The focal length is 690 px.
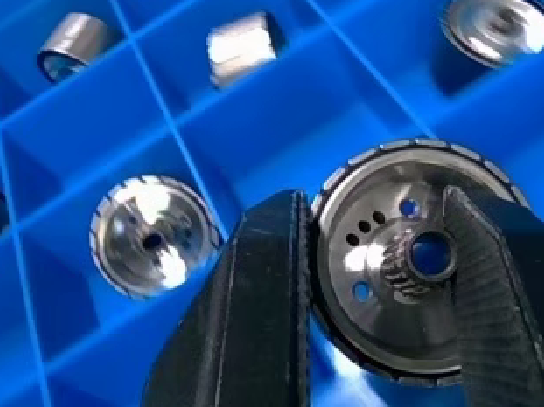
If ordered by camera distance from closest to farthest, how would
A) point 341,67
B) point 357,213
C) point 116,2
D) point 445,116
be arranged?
point 357,213
point 445,116
point 341,67
point 116,2

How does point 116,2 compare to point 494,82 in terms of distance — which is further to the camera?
point 116,2

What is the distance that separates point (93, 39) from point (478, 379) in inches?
8.57

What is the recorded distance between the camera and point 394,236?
105mm

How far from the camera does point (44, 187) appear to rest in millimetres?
244

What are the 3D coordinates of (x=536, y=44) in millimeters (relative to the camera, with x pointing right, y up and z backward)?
(77, 46, -194)

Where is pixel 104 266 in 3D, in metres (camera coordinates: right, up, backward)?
(-0.047, -0.017, -0.199)

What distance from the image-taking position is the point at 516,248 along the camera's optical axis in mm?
79

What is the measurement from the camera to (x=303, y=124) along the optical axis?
0.228 meters

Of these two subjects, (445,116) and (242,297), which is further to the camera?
(445,116)

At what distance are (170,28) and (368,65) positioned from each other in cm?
7.9

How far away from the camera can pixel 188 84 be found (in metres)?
0.252

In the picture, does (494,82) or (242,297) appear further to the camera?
(494,82)

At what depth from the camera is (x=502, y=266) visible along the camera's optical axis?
0.254 ft

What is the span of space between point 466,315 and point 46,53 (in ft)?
0.705

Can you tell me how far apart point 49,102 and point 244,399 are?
198 millimetres

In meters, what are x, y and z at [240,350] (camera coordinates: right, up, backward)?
(-0.003, -0.014, -0.069)

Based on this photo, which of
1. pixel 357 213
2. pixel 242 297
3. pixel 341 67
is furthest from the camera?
pixel 341 67

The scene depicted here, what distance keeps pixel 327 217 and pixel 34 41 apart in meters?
0.205

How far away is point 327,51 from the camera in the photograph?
215 millimetres

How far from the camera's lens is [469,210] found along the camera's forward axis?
90mm

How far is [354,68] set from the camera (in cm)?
21.2
